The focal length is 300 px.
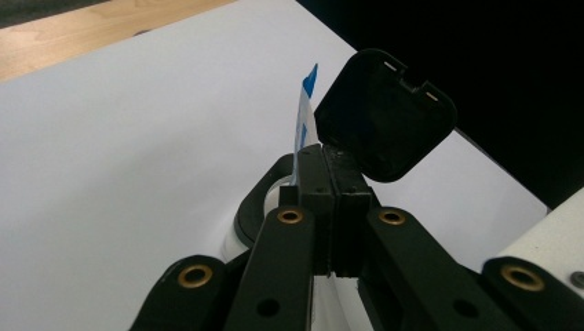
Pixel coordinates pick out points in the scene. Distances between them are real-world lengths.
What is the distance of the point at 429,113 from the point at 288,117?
187 millimetres

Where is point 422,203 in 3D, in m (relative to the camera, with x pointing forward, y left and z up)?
(0.337, -0.149, -0.044)

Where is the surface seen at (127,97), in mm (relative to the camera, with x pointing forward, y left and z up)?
(286, 157, 65)

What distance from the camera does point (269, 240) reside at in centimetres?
6.6

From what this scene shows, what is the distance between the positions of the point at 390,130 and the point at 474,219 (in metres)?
0.242

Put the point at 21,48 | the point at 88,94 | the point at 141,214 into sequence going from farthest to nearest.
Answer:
the point at 21,48
the point at 88,94
the point at 141,214

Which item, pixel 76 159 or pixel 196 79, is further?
pixel 196 79

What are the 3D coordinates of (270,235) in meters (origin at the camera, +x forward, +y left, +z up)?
(0.068, 0.005, -0.016)

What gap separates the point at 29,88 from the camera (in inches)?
10.19

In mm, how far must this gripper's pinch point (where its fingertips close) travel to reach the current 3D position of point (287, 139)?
211

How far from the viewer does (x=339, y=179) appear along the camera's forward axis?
0.089m

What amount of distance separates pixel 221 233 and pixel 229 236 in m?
0.013

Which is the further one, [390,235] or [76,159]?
[76,159]

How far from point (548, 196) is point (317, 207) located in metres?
0.701

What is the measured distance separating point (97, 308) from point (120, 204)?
74 mm

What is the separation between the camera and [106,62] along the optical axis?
29.8 centimetres

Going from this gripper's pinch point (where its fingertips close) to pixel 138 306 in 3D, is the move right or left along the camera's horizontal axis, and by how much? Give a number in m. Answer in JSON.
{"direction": "left", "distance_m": 0.115}

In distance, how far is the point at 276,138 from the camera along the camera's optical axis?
31.7 centimetres

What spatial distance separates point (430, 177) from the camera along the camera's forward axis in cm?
36.3

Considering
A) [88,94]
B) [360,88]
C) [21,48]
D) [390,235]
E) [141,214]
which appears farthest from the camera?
[21,48]

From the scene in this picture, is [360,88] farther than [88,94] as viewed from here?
No

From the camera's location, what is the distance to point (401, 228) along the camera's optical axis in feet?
0.231

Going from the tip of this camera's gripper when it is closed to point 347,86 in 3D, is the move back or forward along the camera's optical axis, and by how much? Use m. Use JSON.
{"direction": "forward", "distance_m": 0.073}

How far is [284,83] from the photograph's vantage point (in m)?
0.364

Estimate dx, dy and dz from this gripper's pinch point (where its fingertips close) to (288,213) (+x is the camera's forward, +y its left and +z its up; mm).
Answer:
(-35, 11, -6)

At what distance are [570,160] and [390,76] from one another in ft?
1.830

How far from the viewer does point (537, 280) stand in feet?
0.188
